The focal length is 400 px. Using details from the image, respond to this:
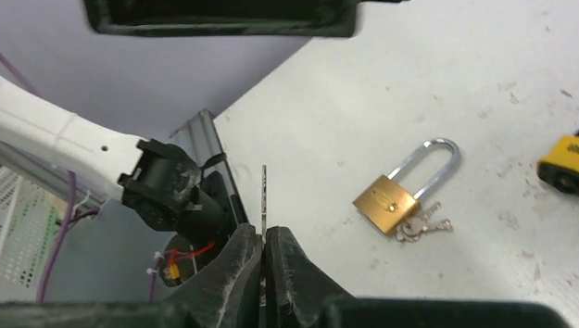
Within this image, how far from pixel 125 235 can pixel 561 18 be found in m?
0.664

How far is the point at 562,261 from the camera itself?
0.306 meters

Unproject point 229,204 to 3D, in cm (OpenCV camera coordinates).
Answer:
(-8.4, 5.6, 55.1)

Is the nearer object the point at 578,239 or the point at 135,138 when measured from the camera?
the point at 578,239

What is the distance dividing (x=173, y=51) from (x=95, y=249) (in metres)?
0.371

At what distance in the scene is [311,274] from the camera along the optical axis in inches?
3.72

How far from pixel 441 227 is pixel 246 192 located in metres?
0.274

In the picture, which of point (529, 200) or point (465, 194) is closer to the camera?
point (529, 200)

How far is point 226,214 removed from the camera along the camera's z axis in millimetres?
528

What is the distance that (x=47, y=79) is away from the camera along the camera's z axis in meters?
0.635

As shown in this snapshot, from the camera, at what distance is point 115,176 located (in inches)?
16.67

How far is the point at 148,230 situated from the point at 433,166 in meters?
0.440

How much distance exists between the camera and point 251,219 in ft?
1.708

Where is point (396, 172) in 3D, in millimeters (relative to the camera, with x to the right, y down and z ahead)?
(114, 10, 434)

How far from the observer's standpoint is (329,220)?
0.450 metres

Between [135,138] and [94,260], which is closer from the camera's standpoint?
[135,138]

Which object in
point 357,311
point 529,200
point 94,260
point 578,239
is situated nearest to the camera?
point 357,311

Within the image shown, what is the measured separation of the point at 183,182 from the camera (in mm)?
456

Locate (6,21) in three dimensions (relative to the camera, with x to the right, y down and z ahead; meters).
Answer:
(-0.413, -0.207, 0.571)

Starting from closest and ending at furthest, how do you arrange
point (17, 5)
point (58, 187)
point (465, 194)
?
point (465, 194) < point (17, 5) < point (58, 187)

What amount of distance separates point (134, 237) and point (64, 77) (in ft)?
0.937

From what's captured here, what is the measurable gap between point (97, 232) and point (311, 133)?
0.449 m

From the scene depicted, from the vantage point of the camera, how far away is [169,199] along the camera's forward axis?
437mm
